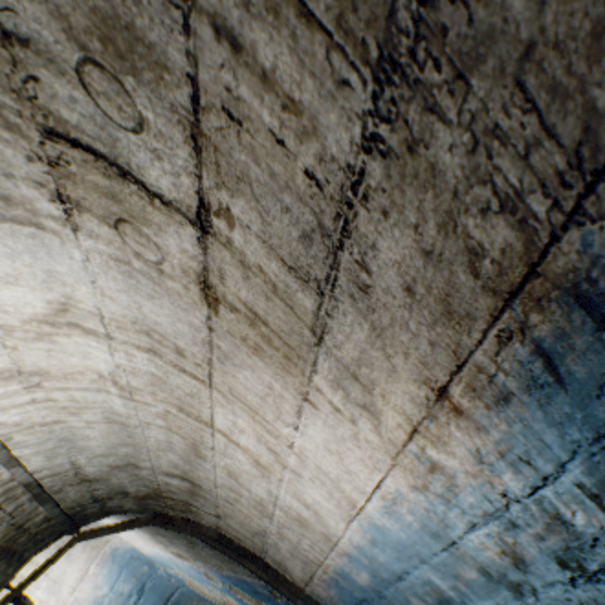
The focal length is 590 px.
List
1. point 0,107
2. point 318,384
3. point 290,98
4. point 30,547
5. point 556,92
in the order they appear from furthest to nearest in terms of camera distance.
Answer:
point 30,547, point 318,384, point 0,107, point 290,98, point 556,92

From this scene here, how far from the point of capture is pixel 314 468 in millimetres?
1799

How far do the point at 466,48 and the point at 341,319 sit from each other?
572mm

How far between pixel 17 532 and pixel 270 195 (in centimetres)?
202

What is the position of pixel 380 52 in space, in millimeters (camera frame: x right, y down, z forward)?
(86, -290, 741)

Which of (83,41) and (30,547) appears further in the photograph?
(30,547)

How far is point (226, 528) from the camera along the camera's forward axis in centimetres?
296

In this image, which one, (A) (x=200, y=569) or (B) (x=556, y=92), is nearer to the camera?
(B) (x=556, y=92)

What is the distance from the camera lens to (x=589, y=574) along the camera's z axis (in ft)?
4.83

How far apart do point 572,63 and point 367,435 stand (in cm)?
100

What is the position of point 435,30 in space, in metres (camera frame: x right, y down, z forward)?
(0.14, -0.29, 0.70)

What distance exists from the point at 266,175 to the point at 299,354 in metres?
0.50

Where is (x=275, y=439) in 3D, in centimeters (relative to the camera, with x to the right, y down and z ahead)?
(-9, 43, 177)

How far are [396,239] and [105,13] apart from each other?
52 cm

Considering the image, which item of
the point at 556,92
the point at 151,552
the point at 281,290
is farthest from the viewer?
the point at 151,552

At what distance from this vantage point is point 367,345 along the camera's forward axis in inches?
46.8

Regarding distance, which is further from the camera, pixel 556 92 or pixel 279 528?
pixel 279 528

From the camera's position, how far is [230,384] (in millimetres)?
1601

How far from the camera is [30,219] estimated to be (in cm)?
115

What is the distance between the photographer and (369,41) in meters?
0.74

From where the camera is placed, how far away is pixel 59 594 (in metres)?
5.42

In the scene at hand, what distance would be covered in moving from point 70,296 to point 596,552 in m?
1.36

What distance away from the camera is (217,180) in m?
1.01
